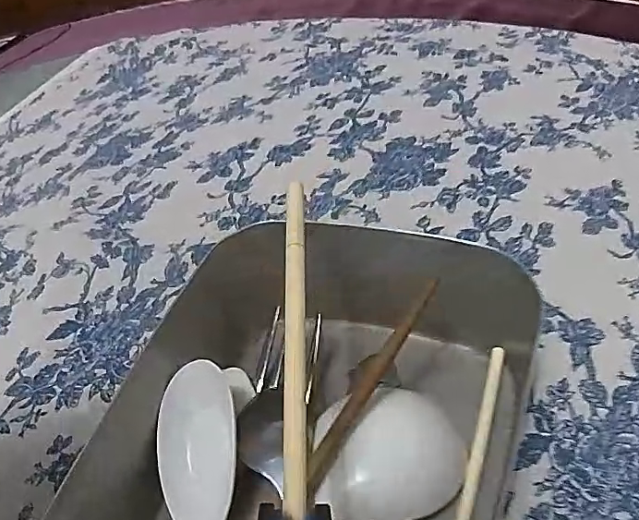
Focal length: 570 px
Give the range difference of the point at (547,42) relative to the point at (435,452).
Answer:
28.2 centimetres.
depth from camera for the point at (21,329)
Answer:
28.5 centimetres.
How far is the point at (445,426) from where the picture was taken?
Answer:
18.6 centimetres.
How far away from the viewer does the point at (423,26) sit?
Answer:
51.6 centimetres.
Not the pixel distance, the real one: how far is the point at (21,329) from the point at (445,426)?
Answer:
23.2 centimetres.
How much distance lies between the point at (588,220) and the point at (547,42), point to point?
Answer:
26.2 centimetres.
